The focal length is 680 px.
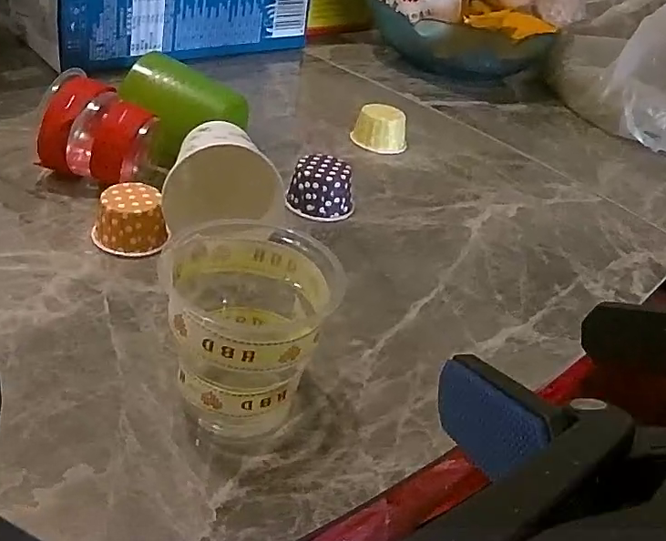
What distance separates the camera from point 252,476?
0.276 meters

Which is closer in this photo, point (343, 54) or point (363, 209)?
point (363, 209)

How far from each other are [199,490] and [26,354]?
11.4 centimetres

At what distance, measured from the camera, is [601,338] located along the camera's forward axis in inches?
7.24

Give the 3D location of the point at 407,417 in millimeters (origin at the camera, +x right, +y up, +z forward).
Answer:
(37, -70, 319)

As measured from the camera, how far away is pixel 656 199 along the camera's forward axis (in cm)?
57.7

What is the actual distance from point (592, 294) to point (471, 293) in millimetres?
91

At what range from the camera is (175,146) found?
467 millimetres

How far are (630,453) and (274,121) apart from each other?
1.725 ft

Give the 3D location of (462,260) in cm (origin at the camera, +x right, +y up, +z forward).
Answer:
(8.5, 0.5, 44.3)

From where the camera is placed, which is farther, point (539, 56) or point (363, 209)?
point (539, 56)

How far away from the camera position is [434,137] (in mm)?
606

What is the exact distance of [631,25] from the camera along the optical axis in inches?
29.49

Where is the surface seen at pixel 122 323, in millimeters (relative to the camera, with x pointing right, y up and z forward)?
(-107, -29, 338)

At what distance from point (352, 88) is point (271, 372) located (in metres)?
0.478

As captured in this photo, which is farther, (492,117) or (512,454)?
(492,117)

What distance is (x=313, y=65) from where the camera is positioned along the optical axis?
73.1 centimetres

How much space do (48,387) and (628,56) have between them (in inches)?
26.74

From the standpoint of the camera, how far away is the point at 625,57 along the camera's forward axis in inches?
27.09

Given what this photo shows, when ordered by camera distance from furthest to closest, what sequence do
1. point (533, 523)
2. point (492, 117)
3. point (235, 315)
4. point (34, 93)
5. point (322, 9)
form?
point (322, 9)
point (492, 117)
point (34, 93)
point (235, 315)
point (533, 523)

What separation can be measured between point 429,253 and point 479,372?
1.027ft

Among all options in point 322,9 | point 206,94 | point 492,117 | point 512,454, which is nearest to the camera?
point 512,454

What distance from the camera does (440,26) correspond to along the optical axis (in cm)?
68.2
